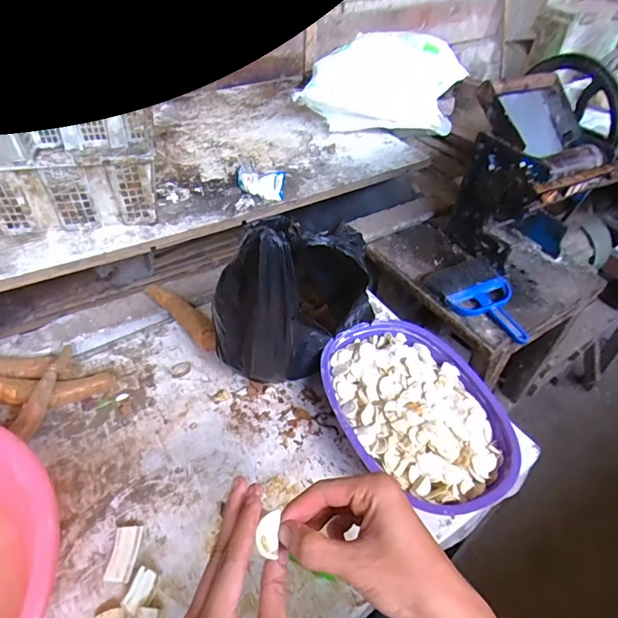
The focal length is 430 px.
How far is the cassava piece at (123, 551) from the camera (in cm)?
50.5
